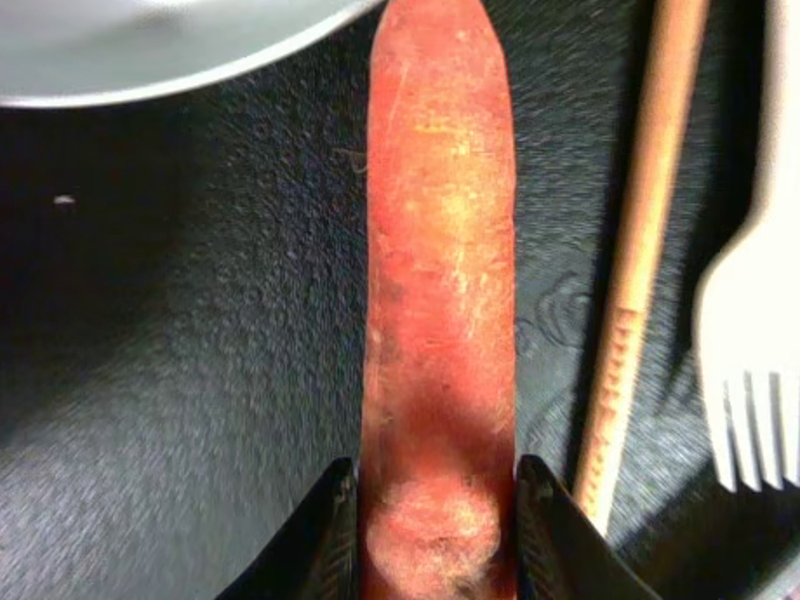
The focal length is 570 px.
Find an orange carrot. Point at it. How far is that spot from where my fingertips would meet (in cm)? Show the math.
Where the fingertips would meet: pixel (437, 488), depth ≈ 9.5 cm
Orange carrot: pixel (439, 353), depth ≈ 8.3 cm
Ahead = object depth − fingertip depth = 8.3 − 9.5 = -1.2 cm
Right of the fingertips ≈ 0.0 cm
Down from the fingertips ≈ -2.4 cm
Distance = √(ahead² + right² + down²) = √((-1.2)² + 0.0² + (-2.4)²) = 2.7 cm
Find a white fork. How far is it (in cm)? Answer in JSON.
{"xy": [760, 284], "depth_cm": 12.1}
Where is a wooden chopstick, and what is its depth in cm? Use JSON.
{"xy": [609, 425], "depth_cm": 12.6}
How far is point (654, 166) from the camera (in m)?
0.11
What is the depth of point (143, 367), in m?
0.12
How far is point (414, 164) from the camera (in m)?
0.09
